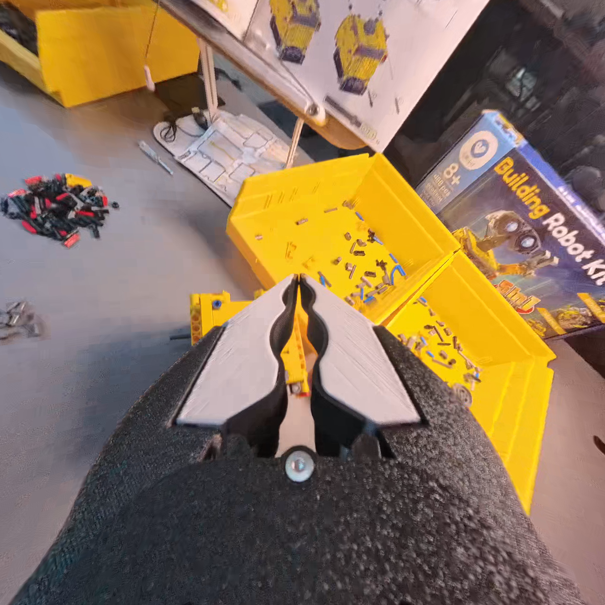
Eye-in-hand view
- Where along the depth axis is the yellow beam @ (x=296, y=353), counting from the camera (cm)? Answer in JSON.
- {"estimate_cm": 20.7}
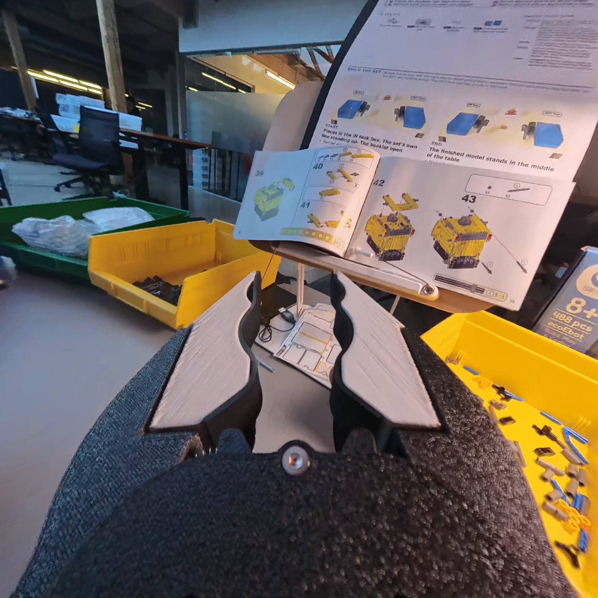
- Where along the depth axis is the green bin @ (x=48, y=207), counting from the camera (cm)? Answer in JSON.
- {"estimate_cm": 52.1}
